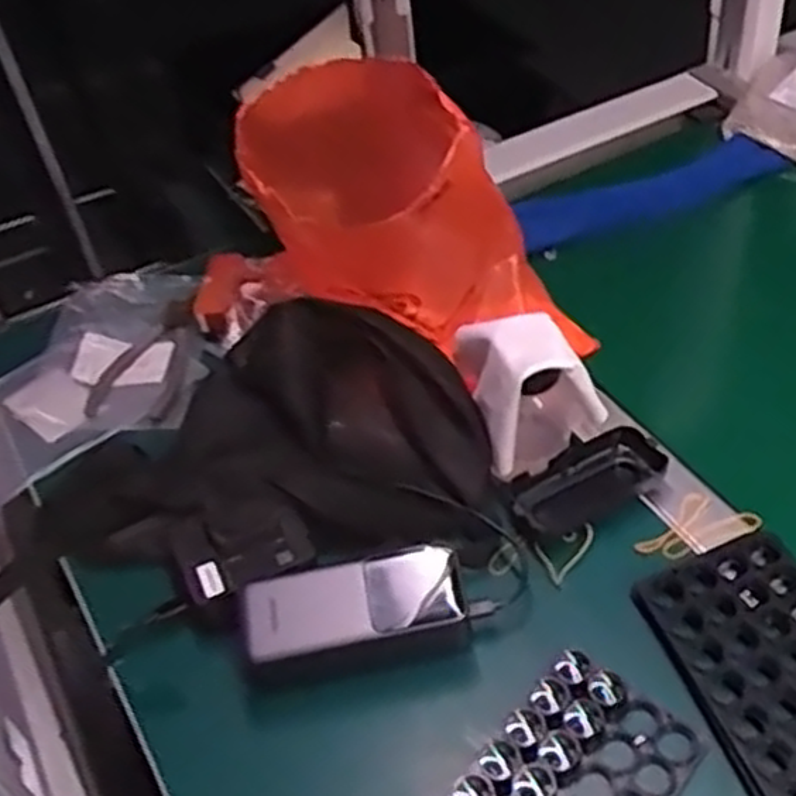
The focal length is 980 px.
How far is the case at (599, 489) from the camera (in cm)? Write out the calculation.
Edge pixels: (519, 528), (652, 439)
Physical size ≈ 11.2 cm
Size in pixels = √((652 - 519)² + (528 - 439)²) = 160 px
Distance from the camera = focal length × physical size / size in pixels = 980 × 11.2 / 160 = 68.6 cm
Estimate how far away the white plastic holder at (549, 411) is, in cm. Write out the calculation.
Edge pixels: (489, 320), (541, 470)
Physical size ≈ 11.0 cm
Size in pixels = √((541 - 489)² + (470 - 320)²) = 159 px
Distance from the camera = focal length × physical size / size in pixels = 980 × 11.0 / 159 = 67.8 cm
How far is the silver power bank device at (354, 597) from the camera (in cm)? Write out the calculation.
Edge pixels: (242, 628), (457, 582)
Physical size ≈ 13.1 cm
Size in pixels = √((457 - 242)² + (628 - 582)²) = 220 px
Distance from the camera = focal length × physical size / size in pixels = 980 × 13.1 / 220 = 58.4 cm
